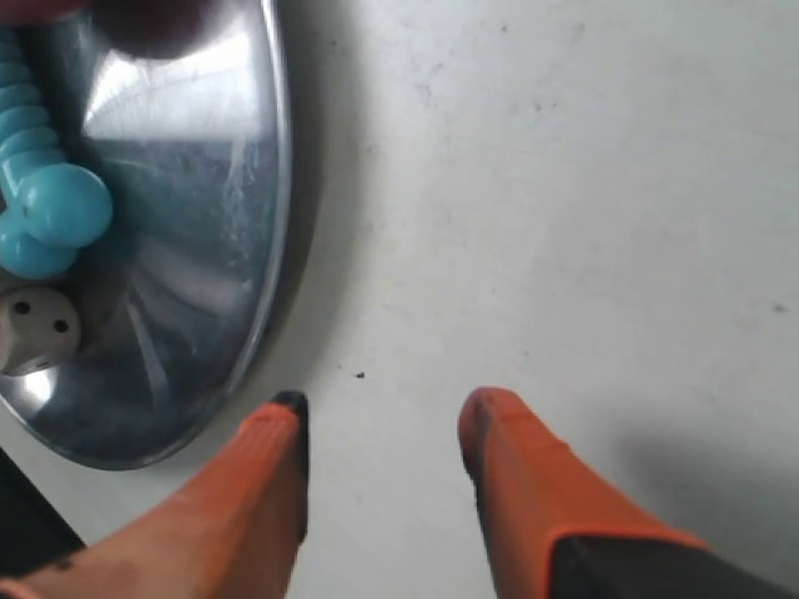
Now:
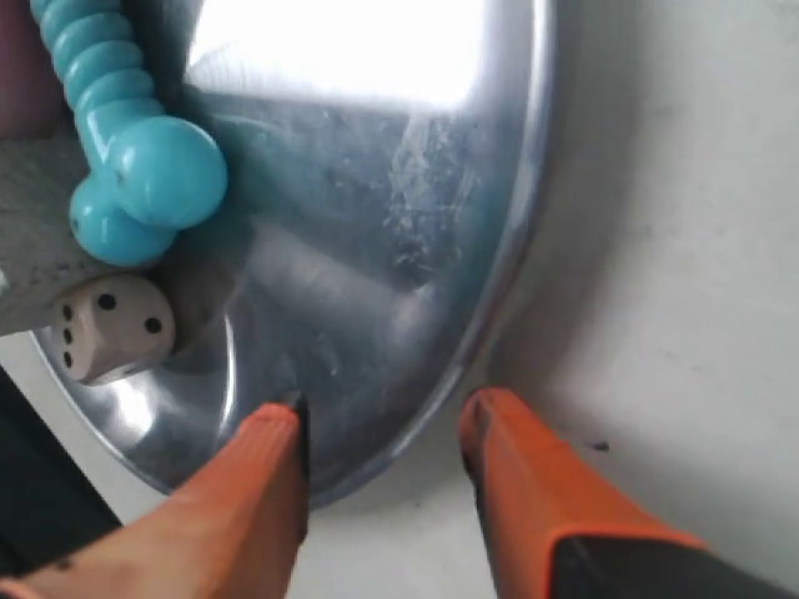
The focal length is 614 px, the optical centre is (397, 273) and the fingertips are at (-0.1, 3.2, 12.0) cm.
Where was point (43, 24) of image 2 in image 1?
out of view
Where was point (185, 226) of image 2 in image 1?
[80, 245]
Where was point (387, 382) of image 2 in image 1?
[227, 354]
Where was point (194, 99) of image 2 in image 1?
[89, 147]
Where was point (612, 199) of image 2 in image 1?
[350, 207]
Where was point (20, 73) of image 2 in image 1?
out of view
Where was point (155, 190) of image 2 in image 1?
[53, 218]
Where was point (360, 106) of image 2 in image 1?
[200, 150]
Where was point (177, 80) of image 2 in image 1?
[77, 133]
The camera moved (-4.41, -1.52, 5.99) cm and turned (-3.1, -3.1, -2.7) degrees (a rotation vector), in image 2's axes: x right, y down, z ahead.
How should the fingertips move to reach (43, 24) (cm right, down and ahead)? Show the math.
Match in image 1: out of view, so can't triangulate
Estimated depth ≈ 18.3 cm
Right of the camera = (x - centre x) × depth / focal length = (43 - 397) × 18.3 / 614 = -10.6 cm
Down from the camera = (y - centre y) × depth / focal length = (24 - 273) × 18.3 / 614 = -7.4 cm
Offset = (right, down, depth) - fingertips = (-10.6, -7.4, 18.3) - (-0.1, 3.2, 12.0) = (-10.5, -10.6, 6.3) cm
Is that point where the fingertips would close? no
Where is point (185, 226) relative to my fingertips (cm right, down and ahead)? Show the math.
Match in image 1: (80, 245)
Lens distortion: small
Without the rotation = (80, 245) rotated by (3.1, 3.1, 2.7) degrees = (122, 199)
Parallax in x = 122 - 185 = -63 px
Pixels from centre = 122 - 397 = -275 px
Depth = (focal length × move right - pixels from centre × move ahead) / parallax = (614 × (-4.41) - (-275) × 5.99) / (-63) = (-2707.74 - (-1647.25)) / (-63) = -1060.49 / (-63) = 16.8 cm
Right of the camera = (x - centre x) × depth / focal length = (185 - 397) × 16.8 / 614 = -5.8 cm
Down from the camera = (y - centre y) × depth / focal length = (226 - 273) × 16.8 / 614 = -1.3 cm
Offset = (right, down, depth) - fingertips = (-5.8, -1.3, 16.8) - (-0.1, 3.2, 12.0) = (-5.7, -4.5, 4.8) cm
Is that point where the fingertips would close? no
